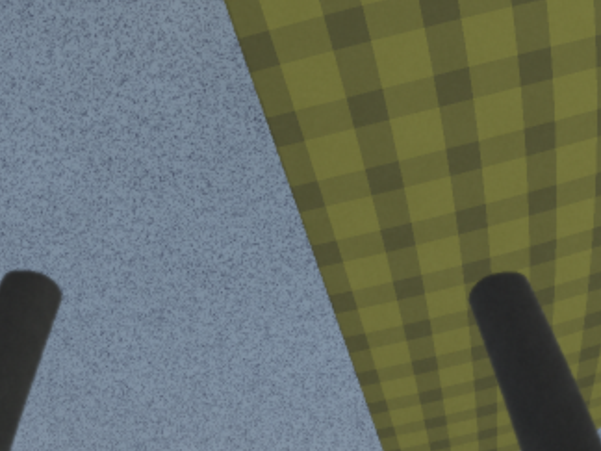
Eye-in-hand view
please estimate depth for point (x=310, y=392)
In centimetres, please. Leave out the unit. 199
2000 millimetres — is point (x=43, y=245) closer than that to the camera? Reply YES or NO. YES
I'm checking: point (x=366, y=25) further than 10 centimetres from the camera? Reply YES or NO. YES
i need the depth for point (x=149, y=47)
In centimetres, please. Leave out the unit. 118
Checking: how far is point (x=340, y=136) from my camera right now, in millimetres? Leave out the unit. 341
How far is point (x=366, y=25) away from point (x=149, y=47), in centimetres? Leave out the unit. 98
